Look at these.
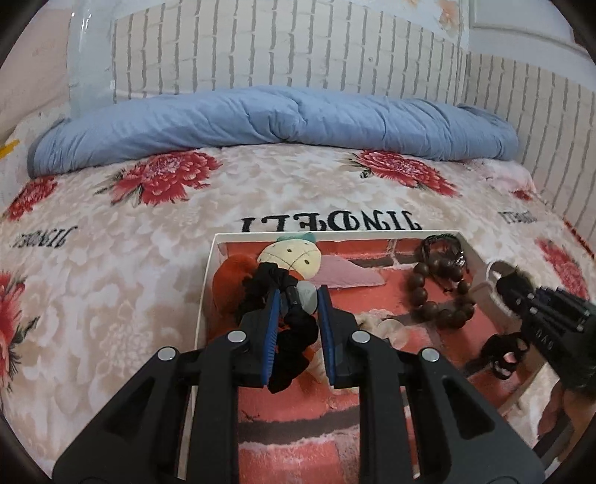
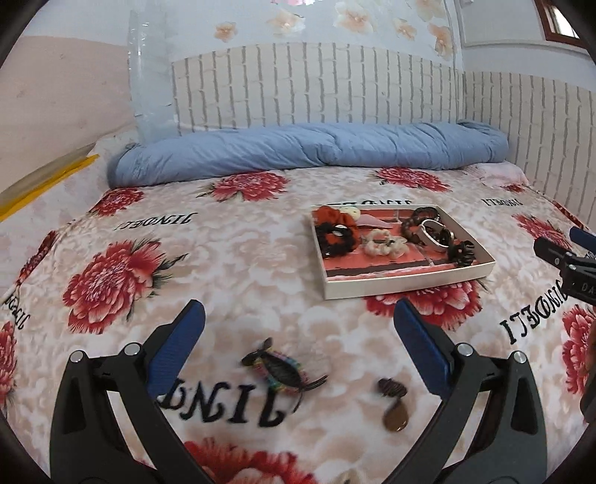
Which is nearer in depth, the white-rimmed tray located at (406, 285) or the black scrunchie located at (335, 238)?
the white-rimmed tray
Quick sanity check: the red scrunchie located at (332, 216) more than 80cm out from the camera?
no
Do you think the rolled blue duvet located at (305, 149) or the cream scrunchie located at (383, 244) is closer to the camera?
the cream scrunchie
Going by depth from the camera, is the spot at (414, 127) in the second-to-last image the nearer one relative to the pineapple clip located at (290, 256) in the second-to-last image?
no
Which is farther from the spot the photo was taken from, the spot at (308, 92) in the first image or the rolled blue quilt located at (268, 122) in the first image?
the spot at (308, 92) in the first image
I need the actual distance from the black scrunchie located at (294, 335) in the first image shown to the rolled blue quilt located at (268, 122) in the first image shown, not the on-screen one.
approximately 55.7cm
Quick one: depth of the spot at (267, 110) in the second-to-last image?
approximately 52.4cm
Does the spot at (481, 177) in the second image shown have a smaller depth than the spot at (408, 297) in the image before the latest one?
no
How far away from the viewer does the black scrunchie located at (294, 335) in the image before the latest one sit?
approximately 9.8cm
